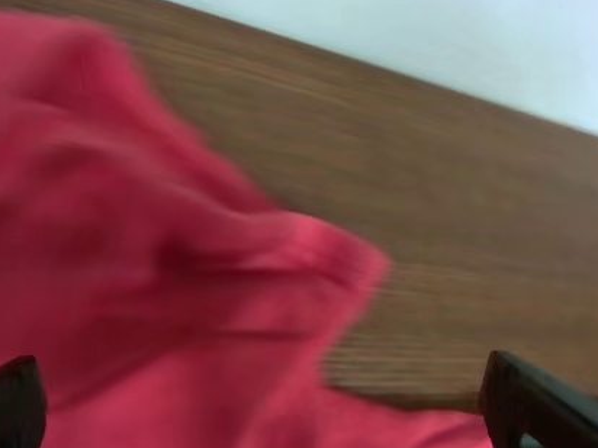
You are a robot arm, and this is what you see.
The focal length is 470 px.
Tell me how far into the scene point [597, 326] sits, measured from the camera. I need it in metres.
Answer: Approximately 0.219 m.
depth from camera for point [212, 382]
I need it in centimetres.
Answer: 13.2 cm or so.
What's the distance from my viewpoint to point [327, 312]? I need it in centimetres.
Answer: It's about 15.6 cm away.
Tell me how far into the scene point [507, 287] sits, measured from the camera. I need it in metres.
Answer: It's about 0.199 m away.
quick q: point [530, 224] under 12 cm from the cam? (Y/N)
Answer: N
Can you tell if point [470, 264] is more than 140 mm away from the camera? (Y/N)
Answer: Y
